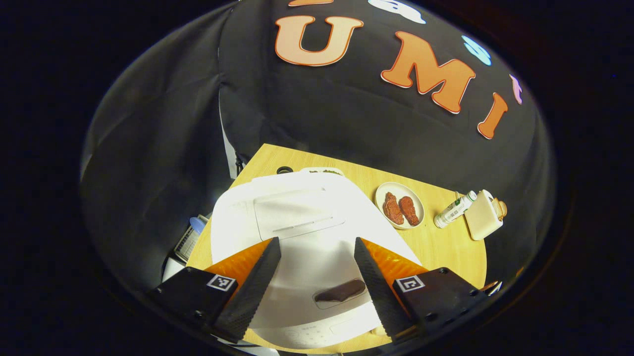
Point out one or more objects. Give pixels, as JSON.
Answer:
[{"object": "shut rice cooker", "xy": [301, 237]}]

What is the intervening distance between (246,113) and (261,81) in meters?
0.196

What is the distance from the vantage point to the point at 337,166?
608 mm

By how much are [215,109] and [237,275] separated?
0.789m

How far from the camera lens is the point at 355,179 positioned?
0.579 m

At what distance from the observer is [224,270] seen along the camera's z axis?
0.084 meters

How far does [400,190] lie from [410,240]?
0.221 m

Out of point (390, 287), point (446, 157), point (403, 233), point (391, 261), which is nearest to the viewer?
point (390, 287)

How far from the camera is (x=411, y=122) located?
17.96 inches

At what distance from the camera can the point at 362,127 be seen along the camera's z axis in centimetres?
52.3

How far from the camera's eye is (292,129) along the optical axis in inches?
23.18

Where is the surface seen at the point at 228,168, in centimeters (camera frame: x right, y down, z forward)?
(-57.6, -7.6, 90.8)

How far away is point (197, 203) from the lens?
2.503 feet

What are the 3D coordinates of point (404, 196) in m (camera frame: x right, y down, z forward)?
(0.329, 0.077, 0.533)

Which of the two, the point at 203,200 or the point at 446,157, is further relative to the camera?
the point at 203,200

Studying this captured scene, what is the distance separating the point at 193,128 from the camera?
502 mm

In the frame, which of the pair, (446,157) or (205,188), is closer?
(446,157)

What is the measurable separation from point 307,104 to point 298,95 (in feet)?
0.160
